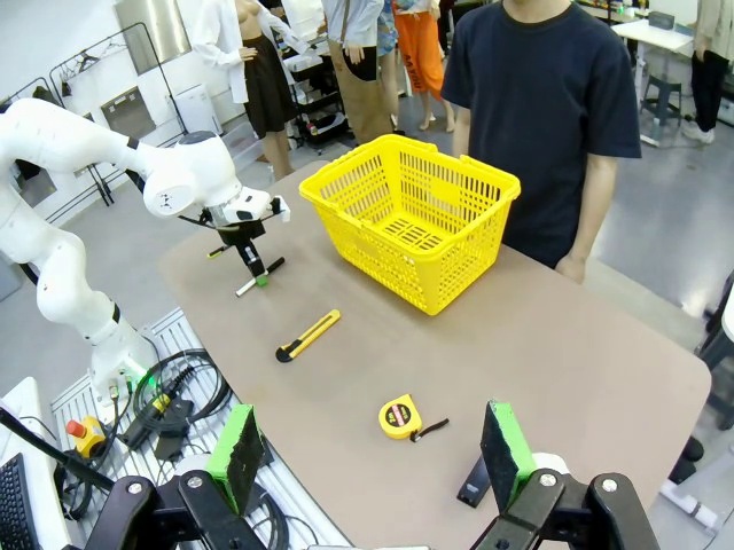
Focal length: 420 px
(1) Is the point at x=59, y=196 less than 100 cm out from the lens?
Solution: no
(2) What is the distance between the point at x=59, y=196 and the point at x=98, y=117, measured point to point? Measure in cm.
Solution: roughly 90.2 cm
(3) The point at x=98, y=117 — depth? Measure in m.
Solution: That's 3.336 m.
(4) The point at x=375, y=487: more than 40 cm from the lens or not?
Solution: yes
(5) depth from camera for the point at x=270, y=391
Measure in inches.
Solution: 27.5 in.
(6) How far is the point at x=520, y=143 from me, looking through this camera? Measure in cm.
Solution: It's about 76.0 cm away.
